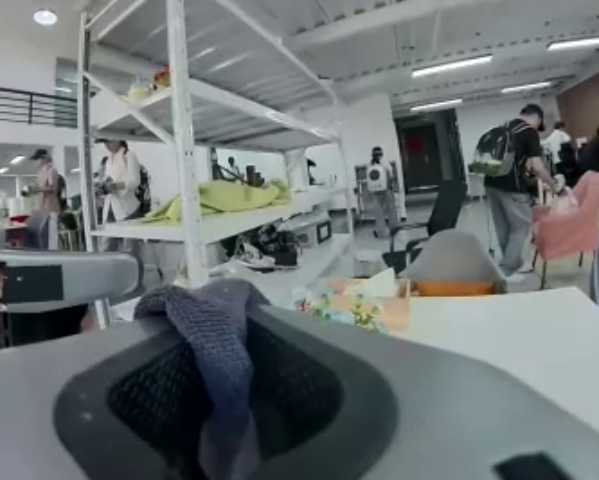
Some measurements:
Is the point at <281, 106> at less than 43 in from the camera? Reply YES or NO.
NO.
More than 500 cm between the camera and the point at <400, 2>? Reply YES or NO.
NO.
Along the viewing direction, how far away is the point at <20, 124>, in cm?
369 cm.
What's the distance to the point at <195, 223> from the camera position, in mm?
Around 666 mm.
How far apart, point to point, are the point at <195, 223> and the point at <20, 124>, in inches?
Looks like 276 in.
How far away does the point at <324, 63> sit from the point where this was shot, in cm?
380 cm or so.
